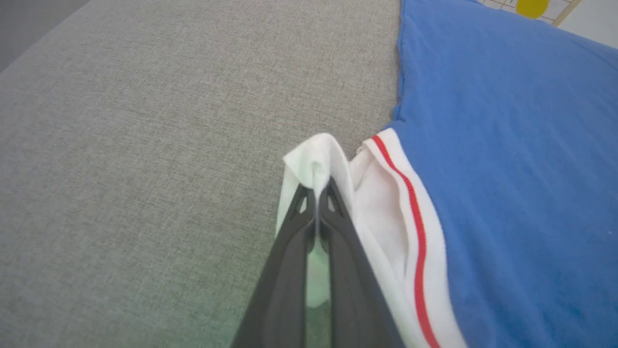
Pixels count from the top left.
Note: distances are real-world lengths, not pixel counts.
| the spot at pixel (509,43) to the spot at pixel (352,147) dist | 16.6 cm |
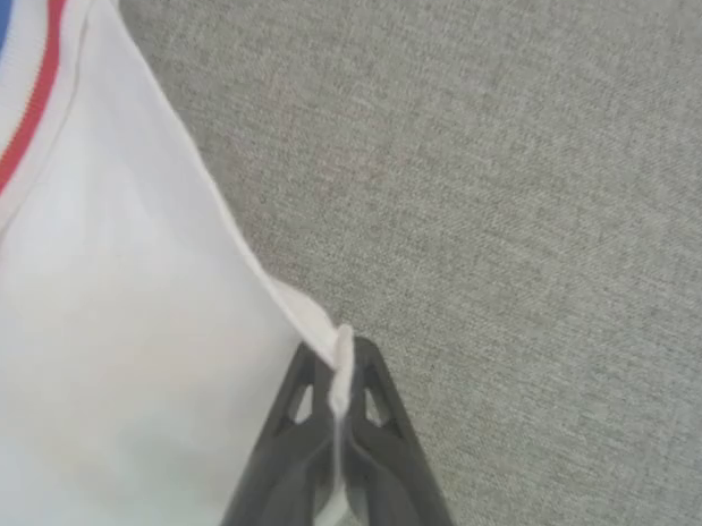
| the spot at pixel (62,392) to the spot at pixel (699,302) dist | 15.2 cm |
